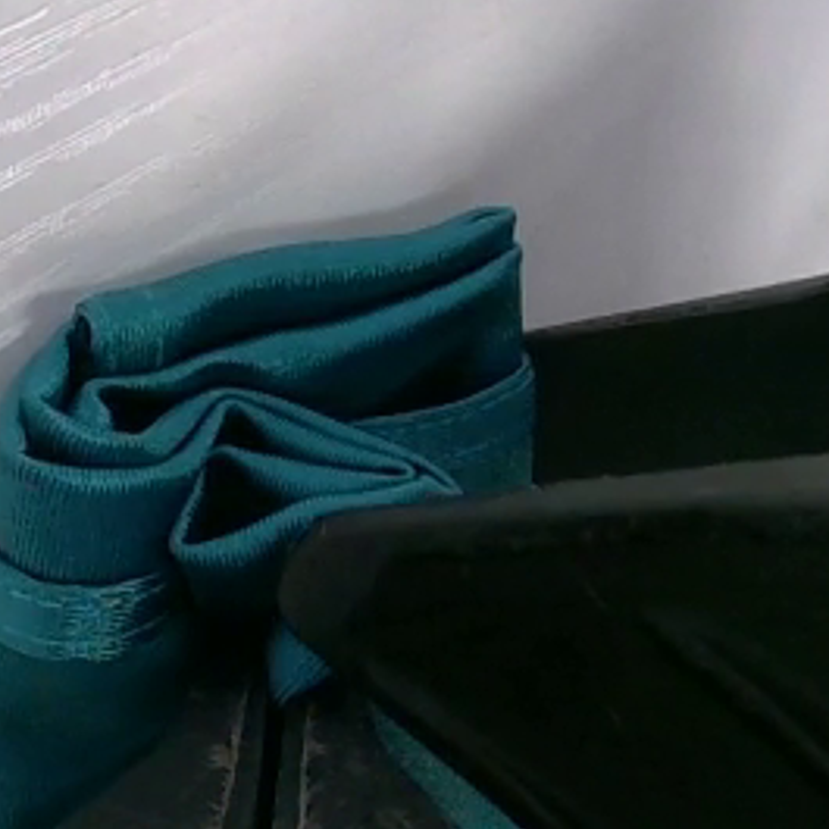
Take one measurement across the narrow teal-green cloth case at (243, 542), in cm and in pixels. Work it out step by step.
True span ~ 4.5 cm
Edges: (98, 294), (324, 680)
Apparent span = sqrt((324 - 98)**2 + (680 - 294)**2) = 447 px
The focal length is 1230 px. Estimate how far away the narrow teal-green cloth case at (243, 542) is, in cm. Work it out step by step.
Depth = focal length * true span / apparent span = 1230 * 4.5 / 447 = 12.4 cm
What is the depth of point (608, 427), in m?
0.158
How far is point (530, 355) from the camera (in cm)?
15.7
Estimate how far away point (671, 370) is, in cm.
15.2
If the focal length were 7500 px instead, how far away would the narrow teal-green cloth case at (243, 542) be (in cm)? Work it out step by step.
Depth = focal length * true span / apparent span = 7500 * 4.5 / 447 = 75.5 cm
